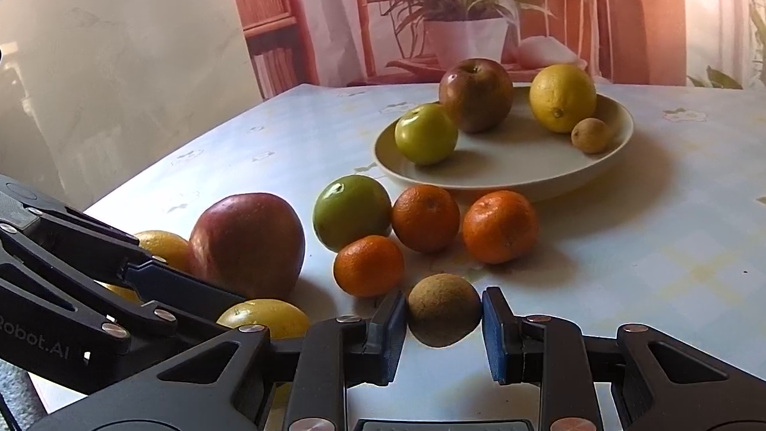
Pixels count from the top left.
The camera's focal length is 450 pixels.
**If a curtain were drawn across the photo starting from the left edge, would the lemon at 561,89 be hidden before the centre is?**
no

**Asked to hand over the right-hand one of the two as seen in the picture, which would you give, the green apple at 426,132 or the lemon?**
the lemon

